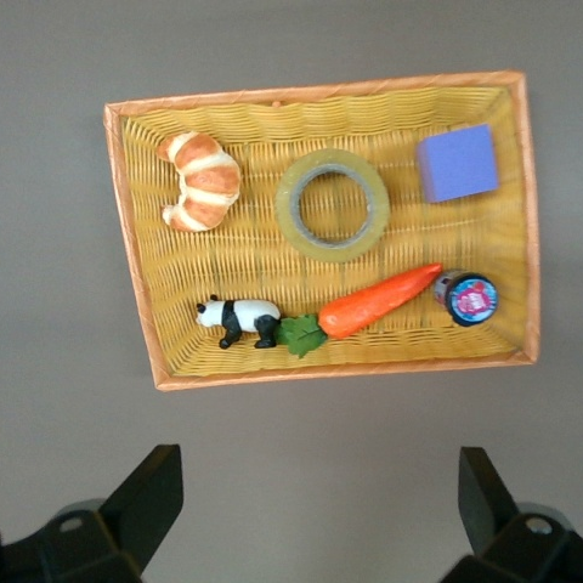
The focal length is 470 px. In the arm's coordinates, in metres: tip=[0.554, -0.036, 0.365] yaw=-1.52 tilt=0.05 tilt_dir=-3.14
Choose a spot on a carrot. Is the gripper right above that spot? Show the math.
Carrot: at (347, 315)
Where the gripper would land: (341, 311)
Gap right in the image ≈ 0.007 m
Gap up in the image ≈ -0.004 m
Image right, in the arm's axes = (cos(yaw), sin(yaw)) = (cos(-1.52), sin(-1.52)) = (0.051, -0.999)
Image up, in the arm's axes = (-sin(yaw), cos(yaw)) = (0.999, 0.051)
Move = gap right × image right + gap up × image up = 0.007 × (0.051, -0.999) + (-0.004) × (0.999, 0.051) = (-0.004, -0.007) m
Goal = tip + move = (0.554, -0.036) + (-0.004, -0.007) = (0.550, -0.043) m
Length of the move = √((-0.004)² + (-0.007)²) = 0.008 m
Lined up (within 0.02 m)? 0.008 < 0.02, so yes
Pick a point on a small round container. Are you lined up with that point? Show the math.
Small round container: at (463, 292)
Where the gripper would land: (341, 311)
Gap right in the image ≈ 0.115 m
Gap up in the image ≈ 0.024 m
Image right, in the arm's axes = (cos(yaw), sin(yaw)) = (cos(-1.52), sin(-1.52)) = (0.051, -0.999)
Image up, in the arm's axes = (-sin(yaw), cos(yaw)) = (0.999, 0.051)
Move = gap right × image right + gap up × image up = 0.115 × (0.051, -0.999) + 0.024 × (0.999, 0.051) = (0.030, -0.114) m
Goal = tip + move = (0.554, -0.036) + (0.030, -0.114) = (0.584, -0.150) m
Length of the move = √(0.030² + (-0.114)²) = 0.118 m
Lined up (within 0.02 m)? 0.118 ≥ 0.02, so no
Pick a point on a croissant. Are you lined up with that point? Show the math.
Croissant: at (209, 175)
Where the gripper would land: (341, 311)
Gap right in the image ≈ -0.124 m
Gap up in the image ≈ 0.139 m
Image right, in the arm's axes = (cos(yaw), sin(yaw)) = (cos(-1.52), sin(-1.52)) = (0.051, -0.999)
Image up, in the arm's axes = (-sin(yaw), cos(yaw)) = (0.999, 0.051)
Move = gap right × image right + gap up × image up = -0.124 × (0.051, -0.999) + 0.139 × (0.999, 0.051) = (0.133, 0.131) m
Goal = tip + move = (0.554, -0.036) + (0.133, 0.131) = (0.687, 0.095) m
Length of the move = √(0.133² + 0.131²) = 0.187 m
Lined up (within 0.02 m)? 0.187 ≥ 0.02, so no
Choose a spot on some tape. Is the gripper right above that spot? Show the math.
Tape: at (326, 160)
Where the gripper would land: (341, 311)
Gap right in the image ≈ -0.011 m
Gap up in the image ≈ 0.151 m
Image right, in the arm's axes = (cos(yaw), sin(yaw)) = (cos(-1.52), sin(-1.52)) = (0.051, -0.999)
Image up, in the arm's axes = (-sin(yaw), cos(yaw)) = (0.999, 0.051)
Move = gap right × image right + gap up × image up = -0.011 × (0.051, -0.999) + 0.151 × (0.999, 0.051) = (0.150, 0.019) m
Goal = tip + move = (0.554, -0.036) + (0.150, 0.019) = (0.704, -0.017) m
Length of the move = √(0.150² + 0.019²) = 0.151 m
Lined up (within 0.02 m)? 0.151 ≥ 0.02, so no
